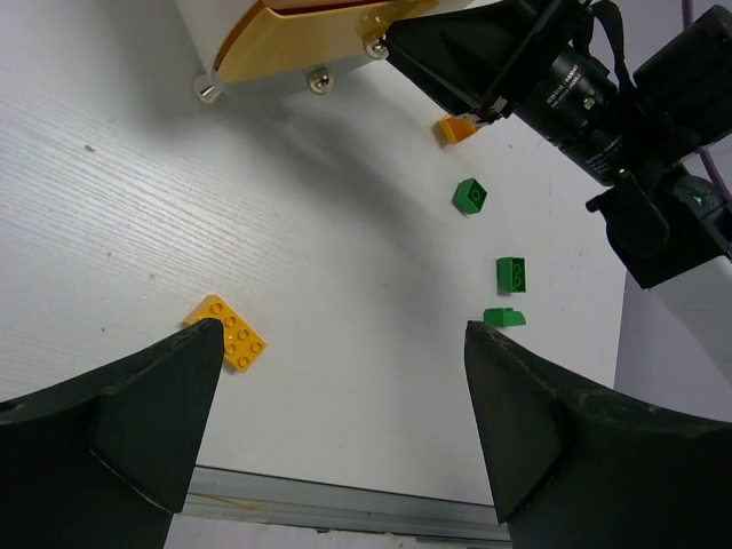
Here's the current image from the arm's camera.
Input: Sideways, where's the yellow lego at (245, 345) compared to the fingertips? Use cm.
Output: Roughly 9.0 cm to the left for the yellow lego at (245, 345).
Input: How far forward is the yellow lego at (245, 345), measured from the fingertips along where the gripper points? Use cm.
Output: Approximately 11.3 cm.
